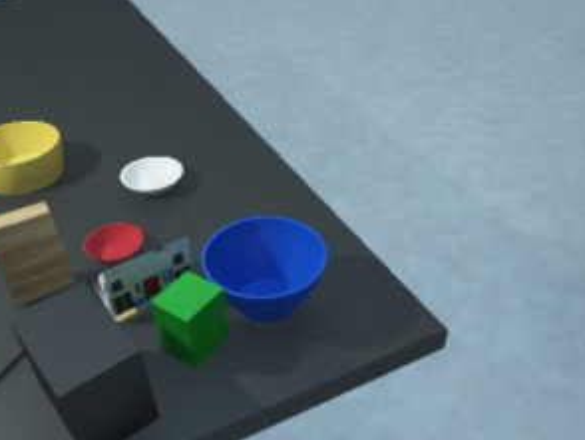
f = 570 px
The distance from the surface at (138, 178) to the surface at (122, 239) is 0.125 m.
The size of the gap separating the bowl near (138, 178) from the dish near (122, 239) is 0.066 m.
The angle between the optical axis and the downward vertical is 53 deg.
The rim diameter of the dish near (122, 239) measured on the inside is 0.060 m.
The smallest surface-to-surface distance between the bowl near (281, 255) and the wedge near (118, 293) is 0.018 m.
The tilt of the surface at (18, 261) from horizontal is 90 deg.
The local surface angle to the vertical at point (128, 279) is 0 deg.
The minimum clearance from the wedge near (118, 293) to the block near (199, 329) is 0.040 m.
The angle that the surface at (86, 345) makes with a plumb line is 90 deg.
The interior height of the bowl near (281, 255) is 0.059 m.
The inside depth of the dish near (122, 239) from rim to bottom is 0.015 m.
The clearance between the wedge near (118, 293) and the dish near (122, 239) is 0.013 m.
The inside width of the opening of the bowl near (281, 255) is 0.113 m.
